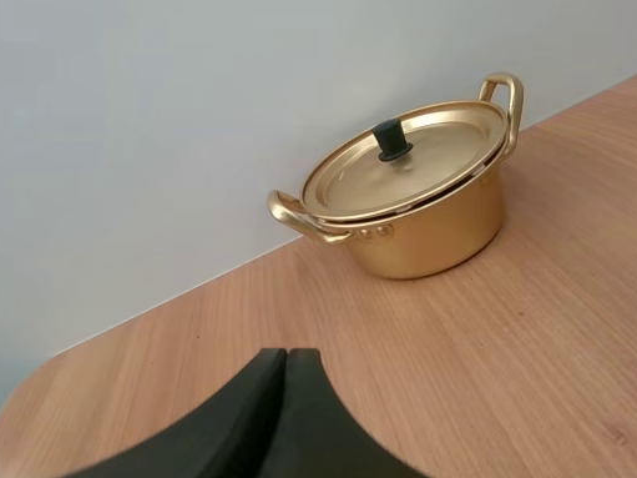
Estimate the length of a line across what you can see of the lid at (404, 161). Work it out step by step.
Real size ≈ 16.2 cm
Edge pixels: (307, 210), (504, 111)
Size in pixels = √((504 - 307)² + (210 - 111)²) = 220 px
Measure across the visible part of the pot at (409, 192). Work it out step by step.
Real size ≈ 11.8 cm
Edge pixels: (384, 122), (451, 265)
Size in pixels = √((451 - 384)² + (265 - 122)²) = 158 px
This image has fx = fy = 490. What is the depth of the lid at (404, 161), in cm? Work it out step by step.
Distance from the camera = focal length × real size / size in pixels = 490 × 16.2 / 220 = 36.1 cm
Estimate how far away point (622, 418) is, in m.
0.22
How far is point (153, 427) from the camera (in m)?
0.35
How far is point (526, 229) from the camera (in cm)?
36.2
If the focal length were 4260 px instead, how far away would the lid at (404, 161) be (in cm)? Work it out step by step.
Distance from the camera = focal length × real size / size in pixels = 4260 × 16.2 / 220 = 313.7 cm
